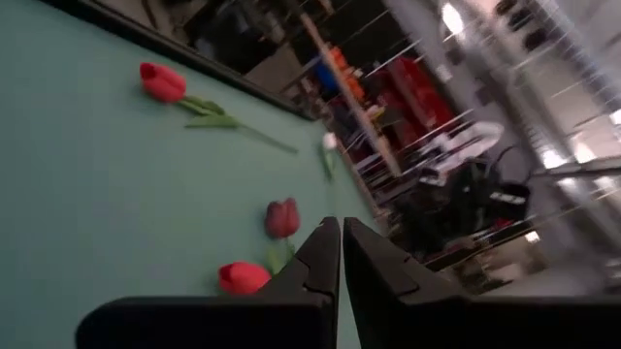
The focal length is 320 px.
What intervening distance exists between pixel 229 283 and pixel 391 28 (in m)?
4.54

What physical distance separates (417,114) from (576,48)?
1.60 meters

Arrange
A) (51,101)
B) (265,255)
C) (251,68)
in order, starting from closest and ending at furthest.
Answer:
(51,101), (265,255), (251,68)

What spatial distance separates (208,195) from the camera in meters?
0.32

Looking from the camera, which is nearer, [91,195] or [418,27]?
[91,195]

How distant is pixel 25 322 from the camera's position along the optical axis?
6.03 inches

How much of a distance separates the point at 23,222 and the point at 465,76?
4.41m

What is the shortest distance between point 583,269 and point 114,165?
210.44 inches

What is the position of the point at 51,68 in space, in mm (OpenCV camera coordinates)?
(-201, -84, 239)

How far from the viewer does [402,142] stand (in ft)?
13.05

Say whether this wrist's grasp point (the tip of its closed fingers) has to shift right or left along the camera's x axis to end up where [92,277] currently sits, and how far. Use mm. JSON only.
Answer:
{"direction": "left", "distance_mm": 143}

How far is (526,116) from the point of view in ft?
11.83

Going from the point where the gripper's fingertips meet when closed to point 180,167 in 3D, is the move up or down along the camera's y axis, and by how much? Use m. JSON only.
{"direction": "up", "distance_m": 0.029}

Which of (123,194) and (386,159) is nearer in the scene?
(123,194)

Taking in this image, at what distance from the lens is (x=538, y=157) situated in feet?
11.97

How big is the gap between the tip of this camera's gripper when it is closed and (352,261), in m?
0.03

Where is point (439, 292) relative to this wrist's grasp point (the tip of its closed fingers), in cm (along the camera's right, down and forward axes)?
(1.3, 0.2, -5.2)

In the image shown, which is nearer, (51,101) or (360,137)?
(51,101)

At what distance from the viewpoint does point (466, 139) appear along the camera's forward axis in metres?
2.53

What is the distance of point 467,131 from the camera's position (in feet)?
8.46

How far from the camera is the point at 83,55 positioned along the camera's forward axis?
0.892 ft

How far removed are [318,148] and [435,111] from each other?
364.9 cm

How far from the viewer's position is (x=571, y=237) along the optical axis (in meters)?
3.94

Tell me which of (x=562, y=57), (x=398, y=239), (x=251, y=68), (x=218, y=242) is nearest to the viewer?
(x=218, y=242)

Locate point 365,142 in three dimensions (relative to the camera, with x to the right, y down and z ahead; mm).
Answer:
(610, -413, 3655)

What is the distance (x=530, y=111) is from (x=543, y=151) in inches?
19.69

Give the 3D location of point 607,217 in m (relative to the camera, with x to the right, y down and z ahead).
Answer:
(3.475, 0.472, 3.661)
